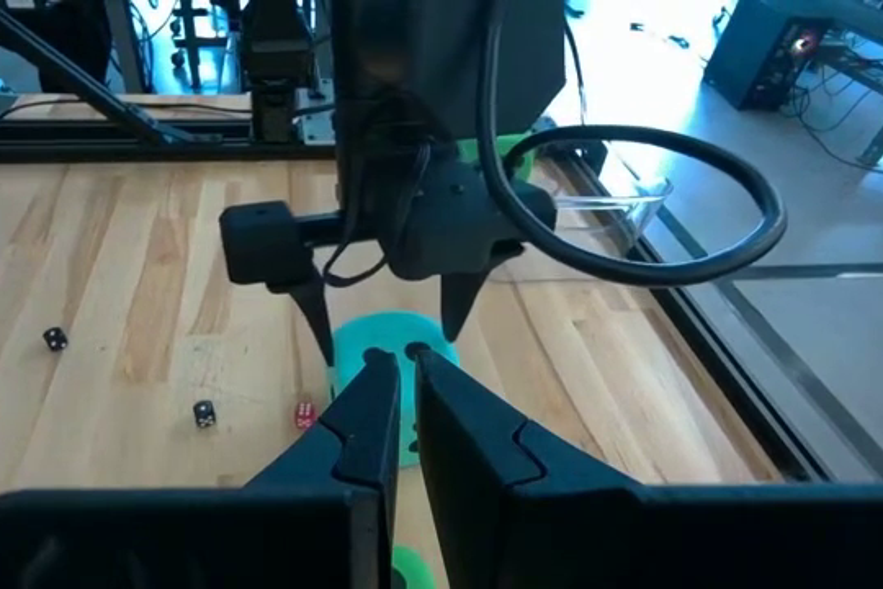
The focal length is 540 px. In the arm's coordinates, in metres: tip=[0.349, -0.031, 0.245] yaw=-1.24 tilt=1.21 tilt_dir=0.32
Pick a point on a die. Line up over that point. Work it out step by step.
Die: pixel (201, 408)
Where the gripper would land: below the image
Error right in the image ≈ -0.123 m
Error up in the image ≈ 0.162 m
Image right, in the arm's axes = (cos(yaw), sin(yaw)) = (cos(-1.24), sin(-1.24)) = (0.325, -0.946)
Image up, in the arm's axes = (-sin(yaw), cos(yaw)) = (0.946, 0.325)
Move = error right × image right + error up × image up = -0.123 × (0.325, -0.946) + 0.162 × (0.946, 0.325) = (0.113, 0.169) m
New position = tip + move = (0.349, -0.031) + (0.113, 0.169) = (0.462, 0.138) m
Length of the move = √(0.113² + 0.169²) = 0.203 m
Lined up to begin with (within 0.02 m)? 0.203 ≥ 0.02, so no
